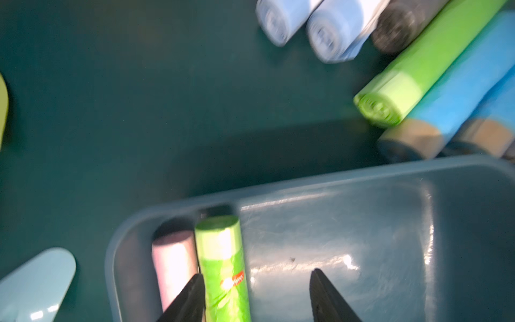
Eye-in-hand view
<question>Which way do you tap the green roll at (396, 90), left or right in this view, to open the gap between it and the pink roll at (174, 252)?</question>
<answer>right</answer>
<question>Suppose a coordinate system puts the green roll at (396, 90) at a lower x than the pink roll at (174, 252). Toward which image side, left or right, does x increase?</question>
<answer>left</answer>
